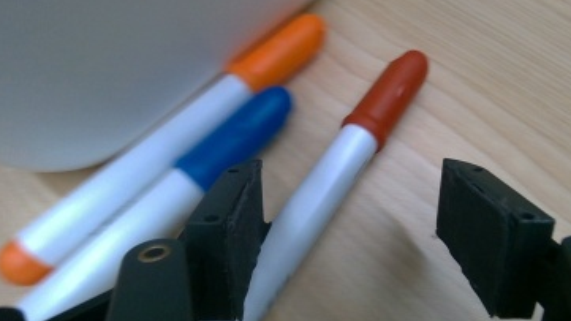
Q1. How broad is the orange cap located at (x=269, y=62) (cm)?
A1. 1.5

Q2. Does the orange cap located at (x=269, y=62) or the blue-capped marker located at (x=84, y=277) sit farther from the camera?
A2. orange cap

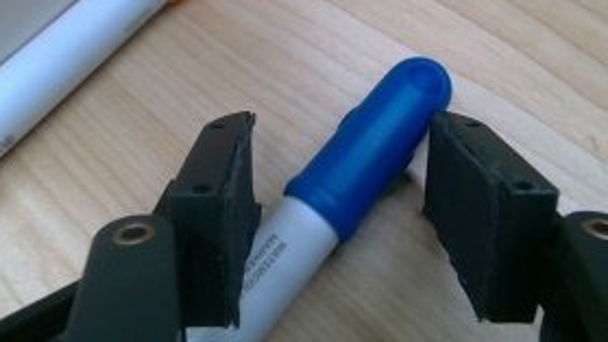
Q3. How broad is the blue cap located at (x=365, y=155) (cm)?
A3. 1.7

